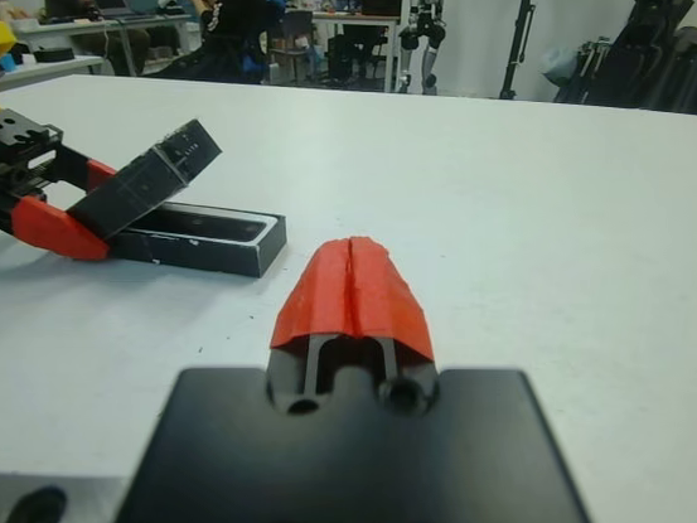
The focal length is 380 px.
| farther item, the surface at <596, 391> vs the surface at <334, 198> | the surface at <334, 198> |
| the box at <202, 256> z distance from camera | 22.9 cm |
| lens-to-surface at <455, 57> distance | 312.1 cm |
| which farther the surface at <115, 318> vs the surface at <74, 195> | the surface at <74, 195> |
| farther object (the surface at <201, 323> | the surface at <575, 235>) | the surface at <575, 235> |
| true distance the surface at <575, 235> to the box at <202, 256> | 26.2 cm |
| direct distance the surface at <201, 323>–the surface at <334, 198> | 16.8 cm |
